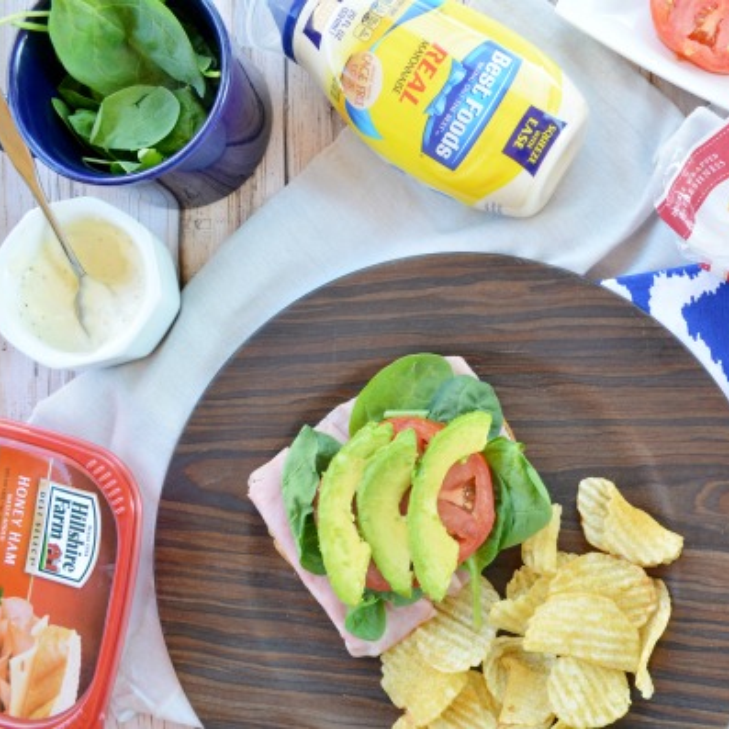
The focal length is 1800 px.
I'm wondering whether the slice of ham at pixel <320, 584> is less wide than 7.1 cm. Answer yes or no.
no
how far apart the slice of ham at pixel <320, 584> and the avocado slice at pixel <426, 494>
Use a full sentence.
The direct distance between the slice of ham at pixel <320, 584> and the avocado slice at pixel <426, 494> works out to 8.8 cm.
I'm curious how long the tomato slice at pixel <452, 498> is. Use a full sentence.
The longest visible dimension of the tomato slice at pixel <452, 498> is 6.4 cm.
